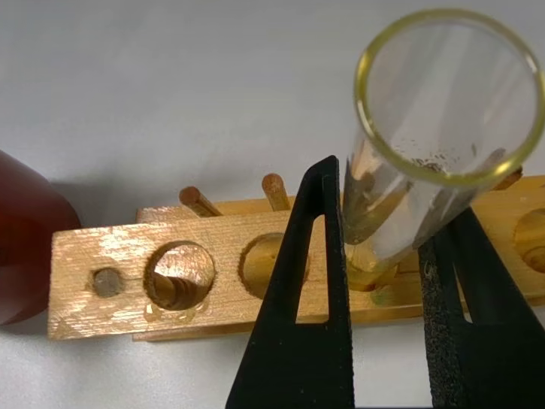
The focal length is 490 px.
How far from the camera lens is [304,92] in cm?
26.8

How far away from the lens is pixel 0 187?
192 millimetres

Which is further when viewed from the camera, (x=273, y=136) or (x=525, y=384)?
(x=273, y=136)

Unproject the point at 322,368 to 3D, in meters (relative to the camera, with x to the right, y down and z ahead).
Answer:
(0.008, 0.025, 0.076)

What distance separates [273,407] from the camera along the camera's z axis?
71mm

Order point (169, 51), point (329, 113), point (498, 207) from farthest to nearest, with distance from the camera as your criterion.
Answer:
1. point (169, 51)
2. point (329, 113)
3. point (498, 207)

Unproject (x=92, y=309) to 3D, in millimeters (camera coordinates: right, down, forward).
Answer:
(-55, 32, 159)

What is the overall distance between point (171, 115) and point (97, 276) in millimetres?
134

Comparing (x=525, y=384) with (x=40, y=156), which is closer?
(x=525, y=384)

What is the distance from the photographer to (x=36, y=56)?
0.298m

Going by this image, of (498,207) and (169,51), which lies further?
(169,51)

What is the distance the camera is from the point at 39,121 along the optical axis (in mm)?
285

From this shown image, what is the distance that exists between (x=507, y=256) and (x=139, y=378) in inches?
6.94

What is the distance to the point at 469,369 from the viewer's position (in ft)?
0.232

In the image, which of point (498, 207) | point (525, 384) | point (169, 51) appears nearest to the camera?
point (525, 384)

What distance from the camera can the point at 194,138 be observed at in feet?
0.884

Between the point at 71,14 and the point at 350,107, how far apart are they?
0.179 metres

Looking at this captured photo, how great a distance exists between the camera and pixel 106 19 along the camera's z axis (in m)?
0.300

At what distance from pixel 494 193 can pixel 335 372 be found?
10.2cm

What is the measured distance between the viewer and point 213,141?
267 mm

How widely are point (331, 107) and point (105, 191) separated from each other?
0.128 meters

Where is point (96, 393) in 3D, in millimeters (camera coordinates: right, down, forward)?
(-80, 88, 239)

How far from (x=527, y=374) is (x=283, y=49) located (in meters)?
0.241
